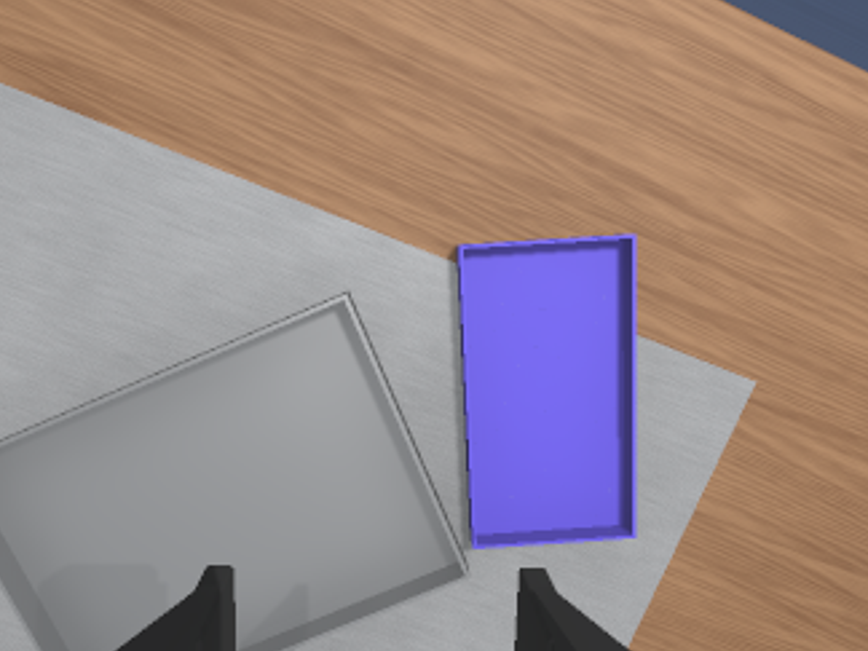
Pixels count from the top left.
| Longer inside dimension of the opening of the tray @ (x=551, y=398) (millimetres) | 156 |
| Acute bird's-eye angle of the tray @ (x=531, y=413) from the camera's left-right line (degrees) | 87 |
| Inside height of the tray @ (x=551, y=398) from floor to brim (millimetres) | 14 |
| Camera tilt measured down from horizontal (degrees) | 82 |
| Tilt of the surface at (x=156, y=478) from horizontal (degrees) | 0 |
